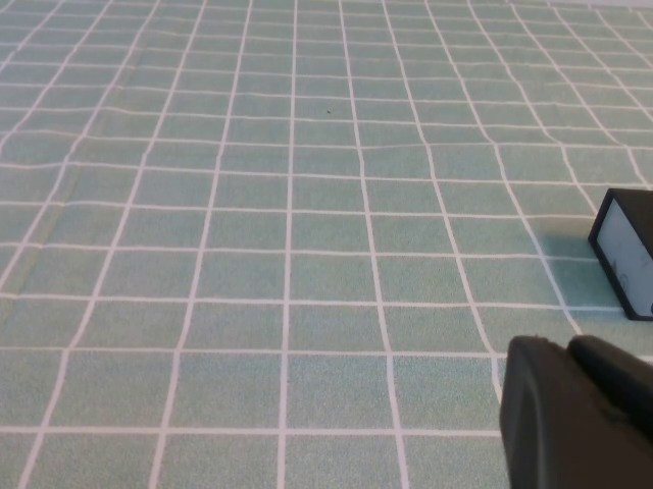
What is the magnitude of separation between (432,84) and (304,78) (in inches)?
4.32

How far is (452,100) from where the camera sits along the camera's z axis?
50.9cm

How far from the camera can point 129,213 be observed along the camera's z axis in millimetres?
371

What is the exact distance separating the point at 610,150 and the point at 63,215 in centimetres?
37.8

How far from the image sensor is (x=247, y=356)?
11.36 inches

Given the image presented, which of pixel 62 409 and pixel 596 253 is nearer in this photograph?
pixel 62 409

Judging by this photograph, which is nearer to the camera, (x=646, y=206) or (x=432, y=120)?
(x=646, y=206)

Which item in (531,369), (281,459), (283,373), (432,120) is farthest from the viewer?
(432,120)

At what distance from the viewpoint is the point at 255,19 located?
63.5 centimetres

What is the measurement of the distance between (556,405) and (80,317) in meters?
0.27

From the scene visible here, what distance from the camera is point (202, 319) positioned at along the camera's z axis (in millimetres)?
306

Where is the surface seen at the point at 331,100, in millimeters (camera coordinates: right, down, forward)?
(7, -125, 501)

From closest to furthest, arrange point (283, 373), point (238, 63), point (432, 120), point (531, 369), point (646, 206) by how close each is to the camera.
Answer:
point (531, 369) < point (283, 373) < point (646, 206) < point (432, 120) < point (238, 63)

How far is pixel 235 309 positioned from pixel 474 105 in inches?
11.65

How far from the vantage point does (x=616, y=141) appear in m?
0.47

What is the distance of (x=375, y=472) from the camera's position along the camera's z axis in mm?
245

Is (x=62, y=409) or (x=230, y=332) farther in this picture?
(x=230, y=332)

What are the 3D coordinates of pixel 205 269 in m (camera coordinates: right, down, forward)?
(-0.064, 0.009, 0.335)

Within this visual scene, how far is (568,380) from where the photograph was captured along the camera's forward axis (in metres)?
0.09

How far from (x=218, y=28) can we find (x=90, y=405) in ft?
1.49

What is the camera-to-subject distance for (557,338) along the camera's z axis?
12.04 inches

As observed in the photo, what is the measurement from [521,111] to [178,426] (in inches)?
14.78

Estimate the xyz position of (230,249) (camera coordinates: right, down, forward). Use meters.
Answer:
(-0.053, -0.002, 0.349)
